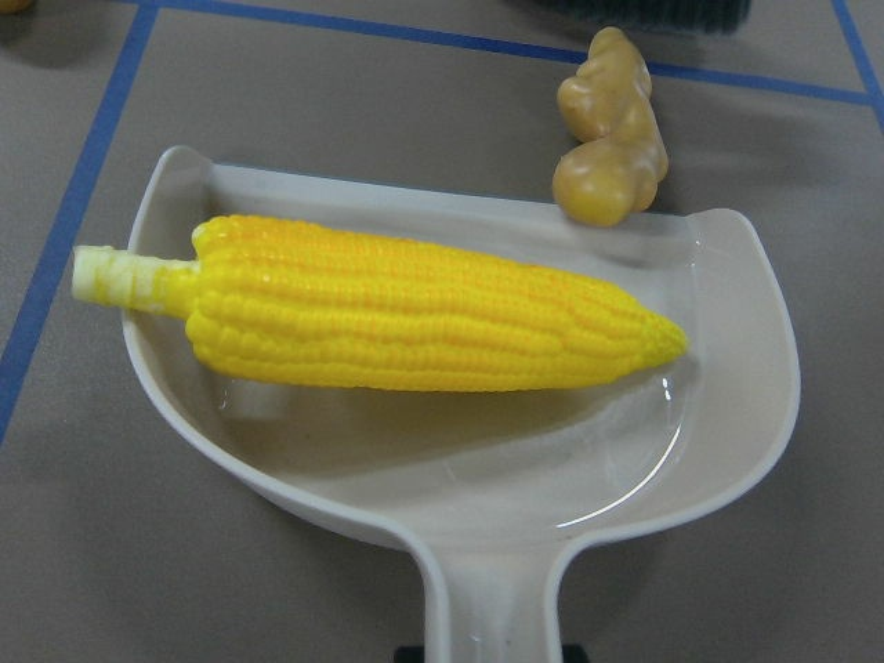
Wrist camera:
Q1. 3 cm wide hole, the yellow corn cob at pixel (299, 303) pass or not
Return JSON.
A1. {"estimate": false}

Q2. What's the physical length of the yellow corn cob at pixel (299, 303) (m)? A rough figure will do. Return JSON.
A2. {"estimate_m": 0.21}

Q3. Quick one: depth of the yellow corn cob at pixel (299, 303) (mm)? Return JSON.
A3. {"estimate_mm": 184}

